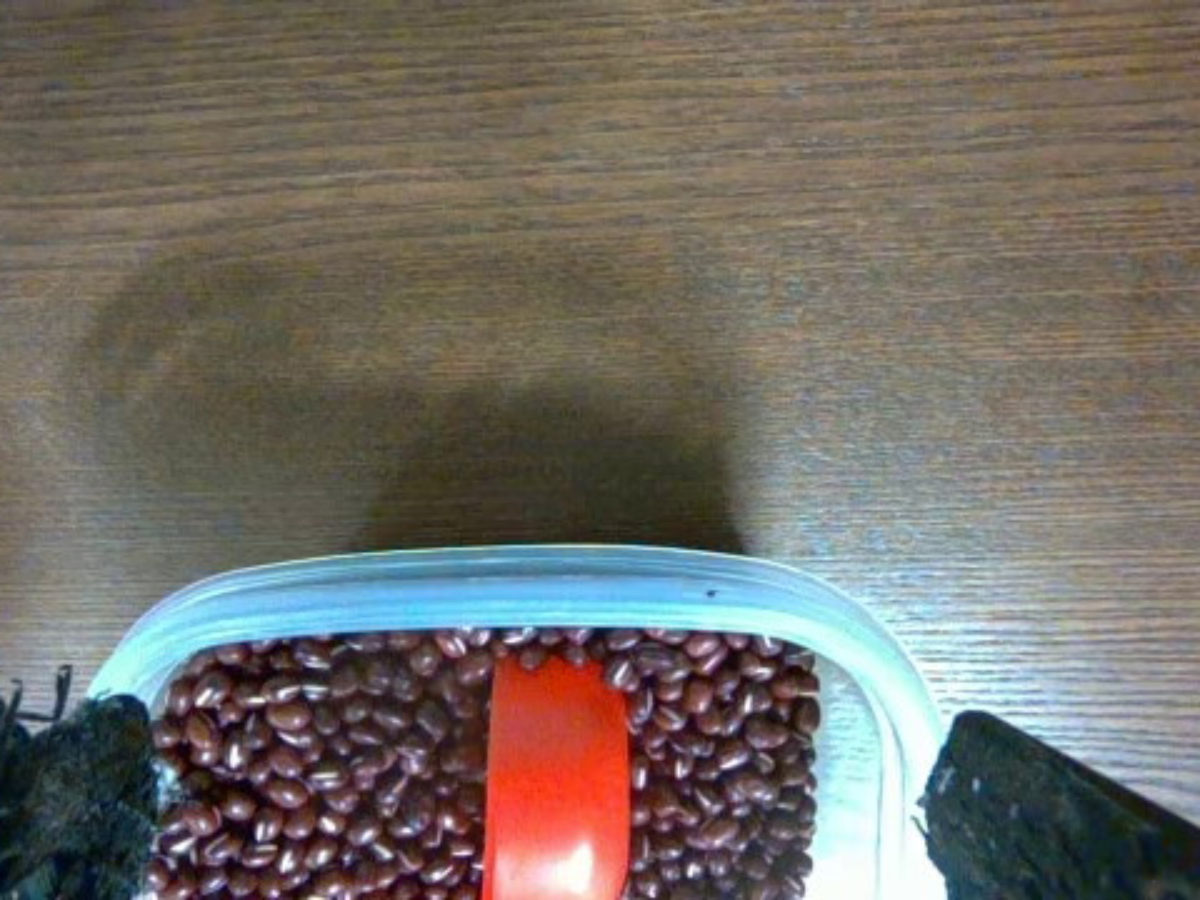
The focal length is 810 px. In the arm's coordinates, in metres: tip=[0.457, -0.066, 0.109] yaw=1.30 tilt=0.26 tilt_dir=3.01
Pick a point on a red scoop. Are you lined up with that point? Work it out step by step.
Red scoop: pixel (558, 721)
Spot straight below the gripper: (565, 608)
Offset right in the image ≈ -0.002 m
Offset up in the image ≈ -0.032 m
Image right, in the arm's axes = (cos(yaw), sin(yaw)) = (cos(1.30), sin(1.30)) = (0.267, 0.964)
Image up, in the arm's axes = (-sin(yaw), cos(yaw)) = (-0.964, 0.267)
Move = offset right · image right + offset up · image up = -0.002 · (0.267, 0.964) + (-0.032) · (-0.964, 0.267) = (0.030, -0.010) m
New position = tip + move = (0.457, -0.066) + (0.030, -0.010) = (0.487, -0.076) m
Distance to move = √(0.030² + (-0.010)²) = 0.032 m
Lined up (within 0.02 m)? 0.032 ≥ 0.02, so no
